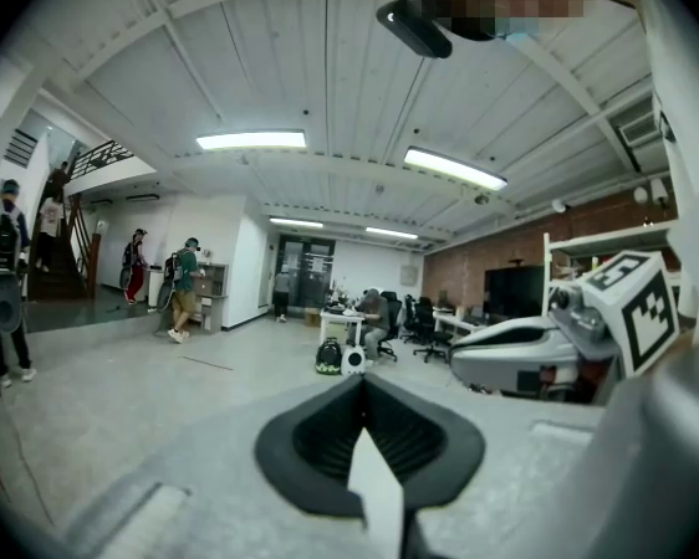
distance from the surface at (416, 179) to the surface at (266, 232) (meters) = 3.46
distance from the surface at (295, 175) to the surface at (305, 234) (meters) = 2.13
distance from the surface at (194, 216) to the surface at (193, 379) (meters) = 3.00
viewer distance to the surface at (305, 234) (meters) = 4.69
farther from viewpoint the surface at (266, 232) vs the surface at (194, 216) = surface at (266, 232)
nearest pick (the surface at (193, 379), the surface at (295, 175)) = surface at (193, 379)
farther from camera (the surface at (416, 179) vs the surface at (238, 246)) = surface at (238, 246)
